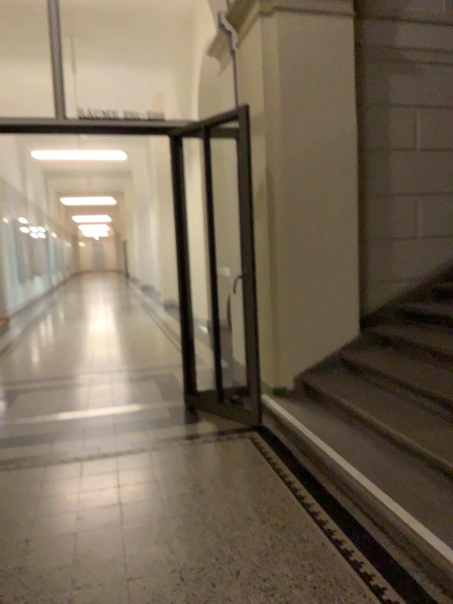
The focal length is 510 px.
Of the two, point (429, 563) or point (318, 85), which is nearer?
point (429, 563)

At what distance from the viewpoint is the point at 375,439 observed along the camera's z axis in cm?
271

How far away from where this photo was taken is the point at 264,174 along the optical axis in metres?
3.64

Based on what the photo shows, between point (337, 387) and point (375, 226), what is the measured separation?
1456 millimetres

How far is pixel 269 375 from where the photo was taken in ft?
13.0

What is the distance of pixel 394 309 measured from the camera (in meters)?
4.06

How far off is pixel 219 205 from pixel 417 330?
2.15m

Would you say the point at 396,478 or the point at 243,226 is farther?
the point at 243,226

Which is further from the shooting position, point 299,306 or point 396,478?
point 299,306

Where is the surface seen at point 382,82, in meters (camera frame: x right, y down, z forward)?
(1.21, -1.70, 3.98)

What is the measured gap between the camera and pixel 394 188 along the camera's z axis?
13.4 ft

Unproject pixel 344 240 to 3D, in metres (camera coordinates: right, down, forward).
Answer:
(0.84, -0.43, 3.65)

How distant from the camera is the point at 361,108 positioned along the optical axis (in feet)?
13.0

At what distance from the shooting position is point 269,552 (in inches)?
79.6

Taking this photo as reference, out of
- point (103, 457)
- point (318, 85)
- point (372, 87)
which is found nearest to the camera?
point (103, 457)

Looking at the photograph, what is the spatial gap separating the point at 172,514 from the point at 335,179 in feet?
8.03

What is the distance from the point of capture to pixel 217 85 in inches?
177

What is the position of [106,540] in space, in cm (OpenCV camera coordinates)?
(-51, 101, 215)

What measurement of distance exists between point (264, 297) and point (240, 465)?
4.57 ft

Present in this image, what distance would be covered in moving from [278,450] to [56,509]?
1265 mm

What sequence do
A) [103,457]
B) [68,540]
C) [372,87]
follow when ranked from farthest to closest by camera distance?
[372,87]
[103,457]
[68,540]

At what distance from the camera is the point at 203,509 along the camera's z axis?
2369 millimetres

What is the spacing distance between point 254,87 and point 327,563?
3015 mm
